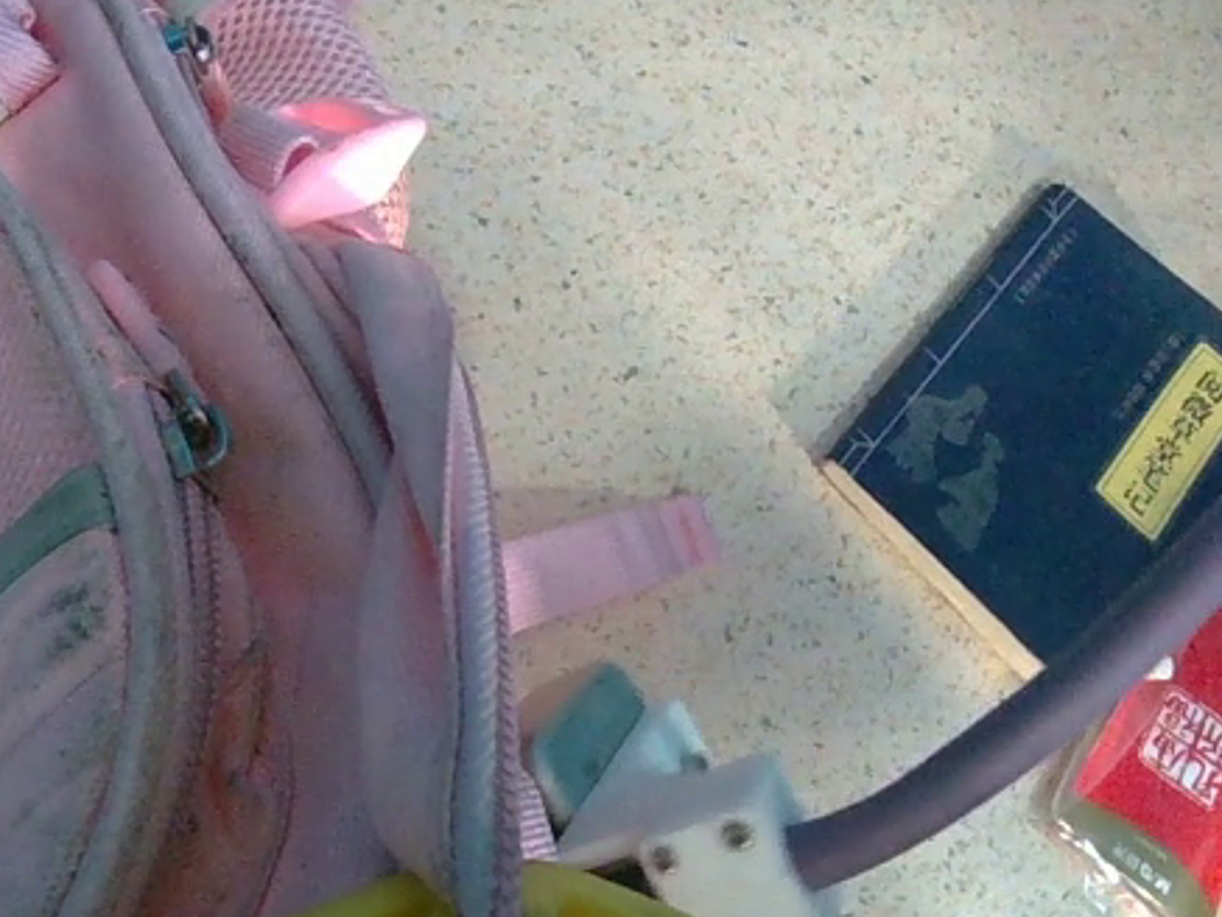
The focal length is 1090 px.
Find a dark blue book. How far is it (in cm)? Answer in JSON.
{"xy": [1077, 403], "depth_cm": 42.4}
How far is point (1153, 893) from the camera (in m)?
0.39
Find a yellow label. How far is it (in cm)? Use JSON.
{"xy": [1209, 395], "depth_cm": 43.8}
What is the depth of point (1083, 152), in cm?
47.5
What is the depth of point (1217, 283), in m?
0.48
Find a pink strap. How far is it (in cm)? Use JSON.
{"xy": [580, 566], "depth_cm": 33.9}
